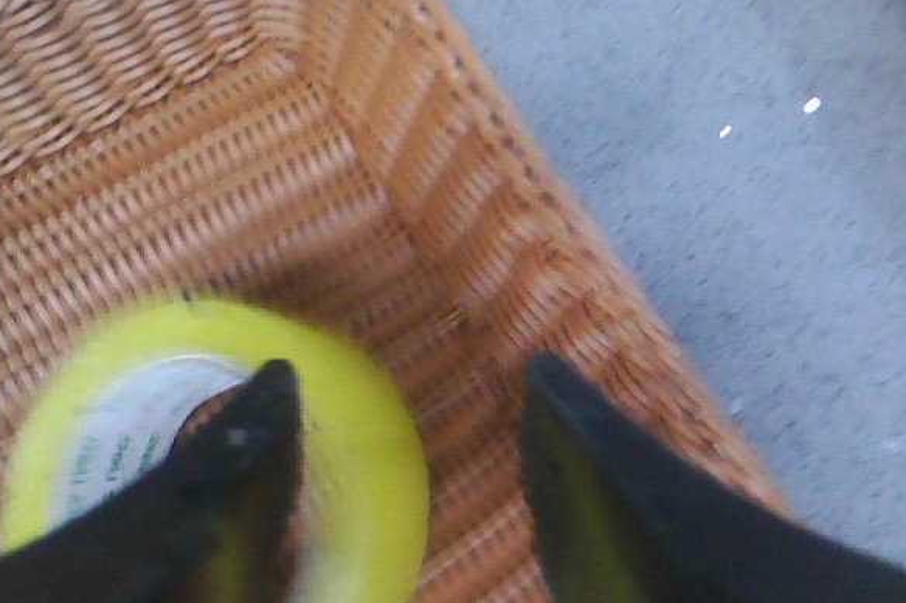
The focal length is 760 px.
the brown wicker basket near (225,96) left or right of hand	left
the brown wicker basket near (225,96) along-axis distance ahead of gripper	8 inches
